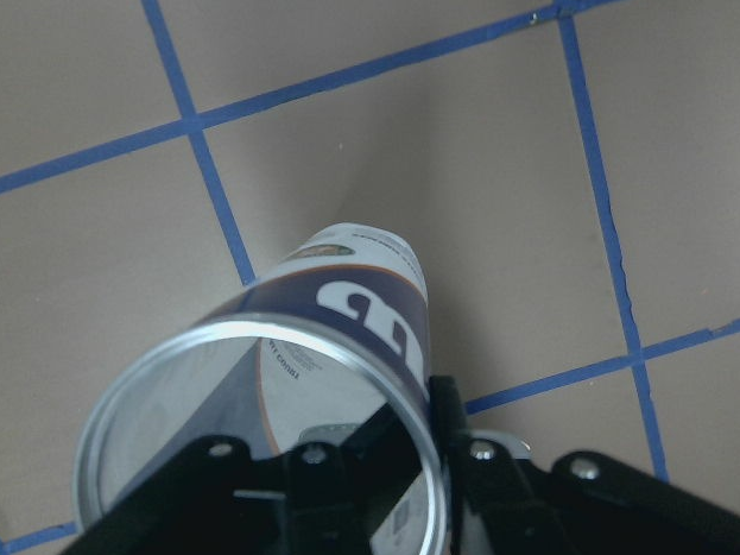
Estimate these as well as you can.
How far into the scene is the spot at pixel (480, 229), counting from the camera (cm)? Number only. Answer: 36.3
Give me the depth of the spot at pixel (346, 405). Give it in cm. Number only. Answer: 24.0
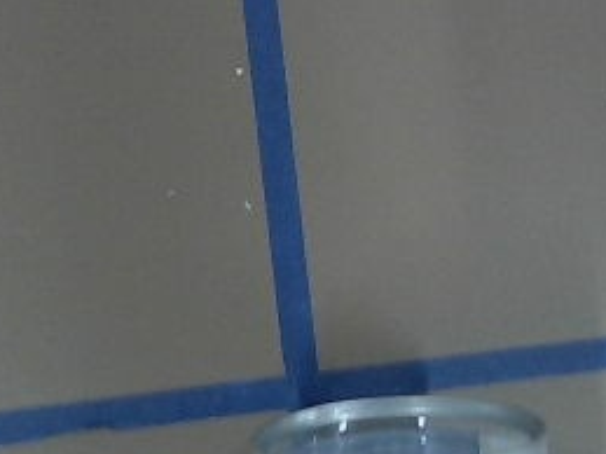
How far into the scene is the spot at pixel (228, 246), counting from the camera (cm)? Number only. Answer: 31.7
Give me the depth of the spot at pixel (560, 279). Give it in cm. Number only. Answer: 32.9
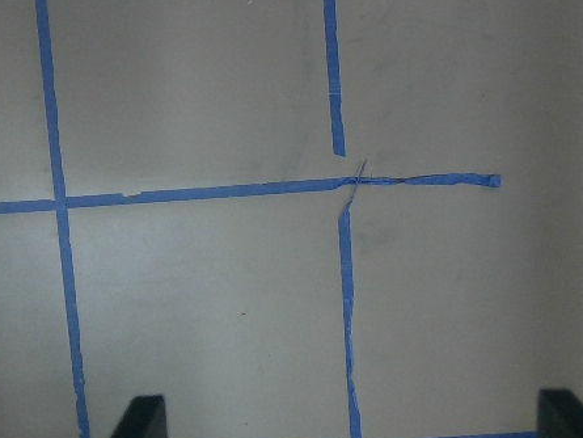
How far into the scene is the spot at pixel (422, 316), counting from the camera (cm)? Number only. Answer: 53.6
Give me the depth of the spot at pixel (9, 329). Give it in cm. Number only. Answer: 54.8
